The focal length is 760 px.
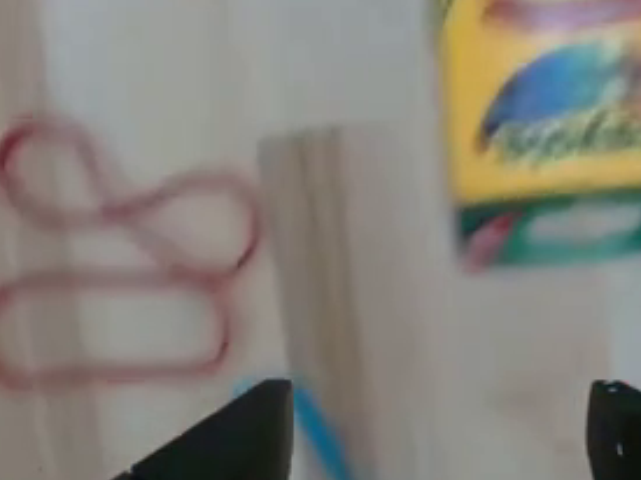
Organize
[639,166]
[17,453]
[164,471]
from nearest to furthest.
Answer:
[164,471] < [639,166] < [17,453]

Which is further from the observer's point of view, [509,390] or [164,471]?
[509,390]

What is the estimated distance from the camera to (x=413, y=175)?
0.202 metres

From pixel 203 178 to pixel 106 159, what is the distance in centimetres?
2.6

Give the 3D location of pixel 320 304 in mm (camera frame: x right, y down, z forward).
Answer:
(0, 17, 203)

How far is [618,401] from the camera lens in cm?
9.3

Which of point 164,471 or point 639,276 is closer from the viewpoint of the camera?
point 164,471

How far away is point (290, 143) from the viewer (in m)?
0.203

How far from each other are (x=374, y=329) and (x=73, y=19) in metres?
0.114

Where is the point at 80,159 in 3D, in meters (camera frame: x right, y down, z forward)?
(-0.063, -0.021, 0.207)

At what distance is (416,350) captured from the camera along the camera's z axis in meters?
0.202

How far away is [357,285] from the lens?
0.203m

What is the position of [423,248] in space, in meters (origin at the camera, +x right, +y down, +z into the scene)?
(0.028, 0.002, 0.202)

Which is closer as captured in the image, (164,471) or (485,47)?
(164,471)

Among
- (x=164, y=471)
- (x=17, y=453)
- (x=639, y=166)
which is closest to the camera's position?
(x=164, y=471)

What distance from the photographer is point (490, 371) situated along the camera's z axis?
201mm

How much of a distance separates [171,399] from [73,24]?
0.103 m

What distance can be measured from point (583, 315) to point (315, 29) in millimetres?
105

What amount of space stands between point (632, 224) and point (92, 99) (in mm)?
147

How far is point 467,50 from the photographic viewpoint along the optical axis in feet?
0.625

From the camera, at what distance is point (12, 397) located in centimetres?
20.8

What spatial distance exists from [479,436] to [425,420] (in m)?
0.015

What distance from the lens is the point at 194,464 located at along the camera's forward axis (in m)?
0.076
